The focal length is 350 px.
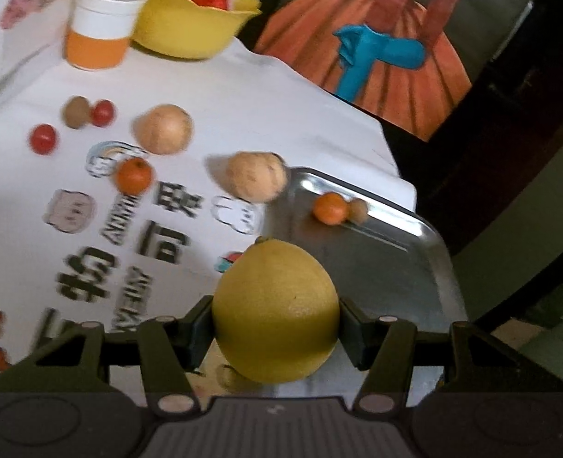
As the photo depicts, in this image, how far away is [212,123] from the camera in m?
0.354

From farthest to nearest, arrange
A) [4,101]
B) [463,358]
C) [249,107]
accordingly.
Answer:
1. [249,107]
2. [4,101]
3. [463,358]

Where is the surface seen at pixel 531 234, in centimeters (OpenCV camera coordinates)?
(61.5, 1.7, 67.9)

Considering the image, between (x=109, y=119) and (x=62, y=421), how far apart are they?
0.921 ft

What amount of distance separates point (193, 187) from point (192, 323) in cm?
18.4

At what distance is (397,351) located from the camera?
8.2 centimetres

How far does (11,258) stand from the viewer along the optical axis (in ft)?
0.524

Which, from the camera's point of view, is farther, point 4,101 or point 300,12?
point 300,12

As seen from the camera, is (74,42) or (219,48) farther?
(219,48)

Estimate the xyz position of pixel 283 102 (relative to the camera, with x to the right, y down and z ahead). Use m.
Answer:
(0.003, -0.181, 0.470)

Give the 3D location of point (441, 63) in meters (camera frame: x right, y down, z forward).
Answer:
(0.446, -0.455, 0.793)

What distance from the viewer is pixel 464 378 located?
2.49 inches

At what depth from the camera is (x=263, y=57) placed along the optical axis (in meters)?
0.563

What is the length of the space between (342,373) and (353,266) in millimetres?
105

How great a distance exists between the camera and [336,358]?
0.228 meters

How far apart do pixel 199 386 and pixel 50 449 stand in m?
0.143

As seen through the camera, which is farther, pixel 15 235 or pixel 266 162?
pixel 266 162

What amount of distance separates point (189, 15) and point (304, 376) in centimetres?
39.7

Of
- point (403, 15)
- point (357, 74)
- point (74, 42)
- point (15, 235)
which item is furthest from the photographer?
point (357, 74)

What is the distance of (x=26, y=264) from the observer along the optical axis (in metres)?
0.164

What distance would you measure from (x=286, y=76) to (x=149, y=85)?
0.274m

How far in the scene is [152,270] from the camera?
0.209 meters

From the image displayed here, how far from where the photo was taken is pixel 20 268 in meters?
0.160
